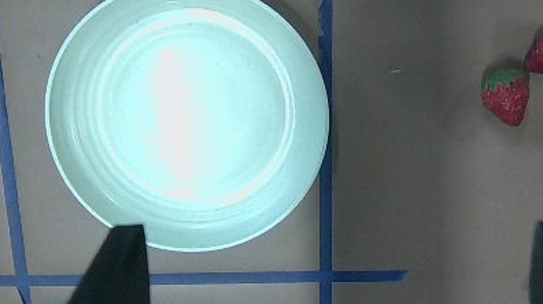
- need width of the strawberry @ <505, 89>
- 0.031 m.
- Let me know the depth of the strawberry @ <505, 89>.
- 0.440 m.
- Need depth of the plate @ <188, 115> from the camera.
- 0.467 m.
